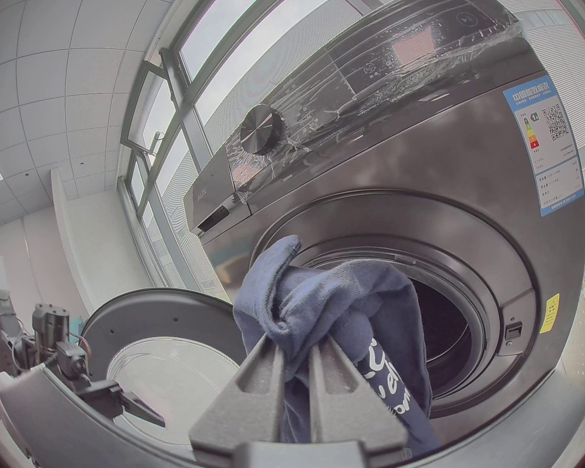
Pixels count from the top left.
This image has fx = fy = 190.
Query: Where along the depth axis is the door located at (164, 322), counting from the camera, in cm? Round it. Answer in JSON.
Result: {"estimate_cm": 26}
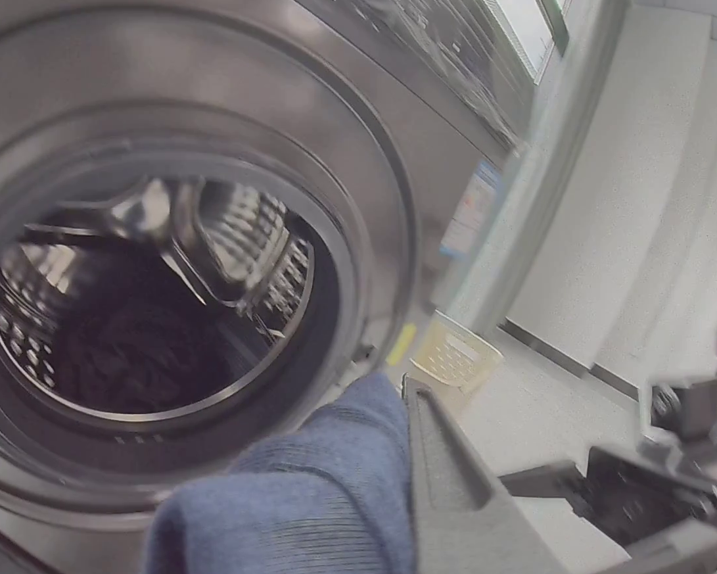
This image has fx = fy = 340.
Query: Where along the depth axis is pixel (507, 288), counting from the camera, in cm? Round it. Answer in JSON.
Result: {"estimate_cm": 207}
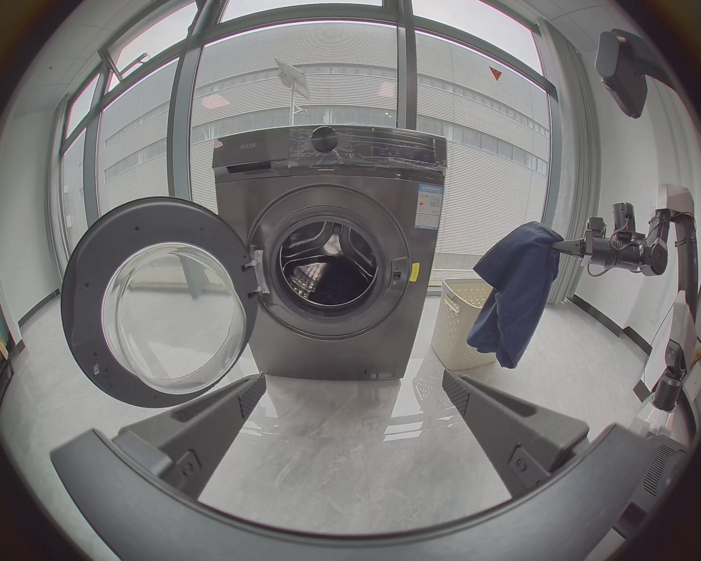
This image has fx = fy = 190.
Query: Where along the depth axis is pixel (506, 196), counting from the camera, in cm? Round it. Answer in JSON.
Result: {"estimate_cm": 114}
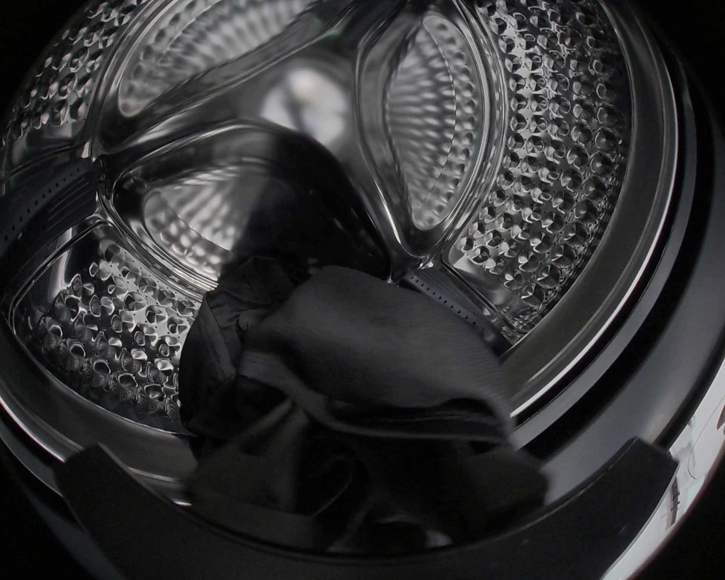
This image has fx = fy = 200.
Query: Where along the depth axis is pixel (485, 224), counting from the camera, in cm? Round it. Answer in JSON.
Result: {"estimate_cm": 24}
